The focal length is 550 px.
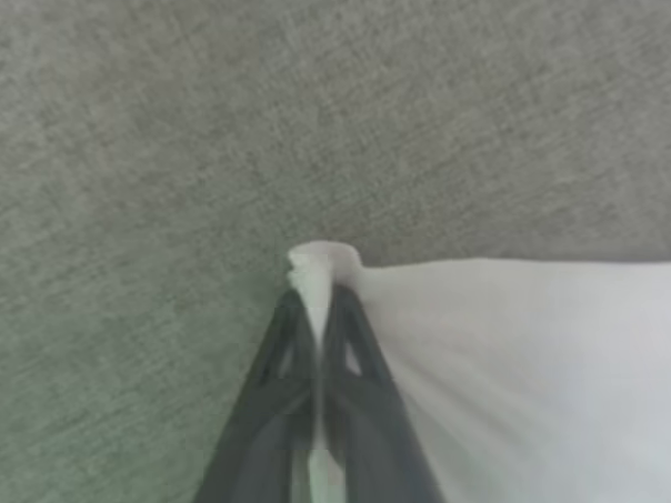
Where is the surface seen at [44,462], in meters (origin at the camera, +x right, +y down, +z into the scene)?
(-0.046, 0.033, 0.085)

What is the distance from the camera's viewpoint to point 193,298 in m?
0.085

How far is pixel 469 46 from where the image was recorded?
0.083 meters

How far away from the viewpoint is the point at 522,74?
0.278 ft

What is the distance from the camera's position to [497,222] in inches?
3.52

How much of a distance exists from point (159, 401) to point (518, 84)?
75mm

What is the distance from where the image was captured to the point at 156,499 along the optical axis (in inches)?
3.44

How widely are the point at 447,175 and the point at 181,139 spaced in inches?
1.62

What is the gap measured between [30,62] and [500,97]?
0.227 feet

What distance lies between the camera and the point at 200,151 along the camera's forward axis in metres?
0.082

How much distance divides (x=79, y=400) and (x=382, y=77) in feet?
0.224

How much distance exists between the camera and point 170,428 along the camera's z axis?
0.087 meters

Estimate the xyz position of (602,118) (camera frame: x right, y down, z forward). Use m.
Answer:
(0.043, -0.021, 0.086)

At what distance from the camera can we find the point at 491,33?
0.083 m

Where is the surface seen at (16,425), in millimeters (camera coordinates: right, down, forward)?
(-49, 27, 84)

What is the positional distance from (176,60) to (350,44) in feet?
0.084

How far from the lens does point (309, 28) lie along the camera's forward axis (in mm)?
81
